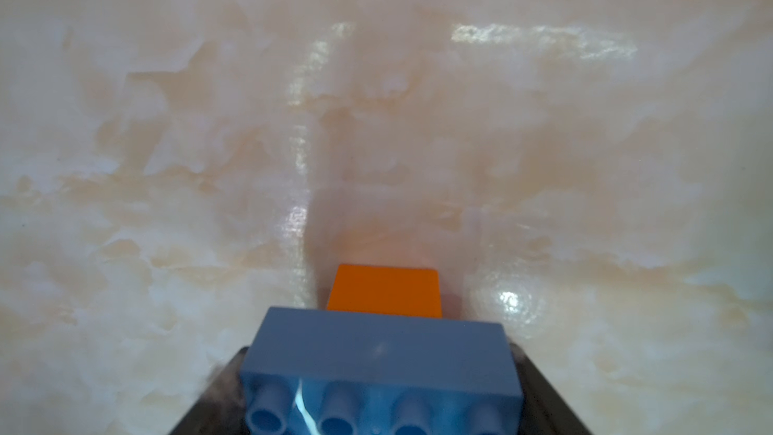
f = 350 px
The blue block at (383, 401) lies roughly 0.9 in from the fingertips.
